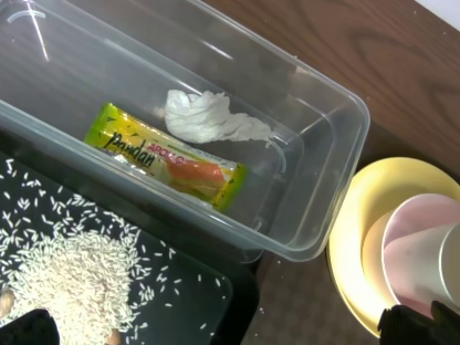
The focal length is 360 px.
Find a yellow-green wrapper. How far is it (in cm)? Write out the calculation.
Pixel: (205, 176)
Edges: (95, 121), (236, 190)
Apparent size = sqrt((236 - 95)**2 + (190 - 121)**2) = 157 px
True size ~ 13.2 cm
Distance from the camera = focal length * true size / apparent size = 360 * 13.2 / 157 = 30.3 cm
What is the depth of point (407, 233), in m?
0.337
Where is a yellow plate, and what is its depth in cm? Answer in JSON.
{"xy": [394, 178], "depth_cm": 36.6}
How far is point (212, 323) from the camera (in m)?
0.308
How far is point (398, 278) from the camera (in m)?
0.309
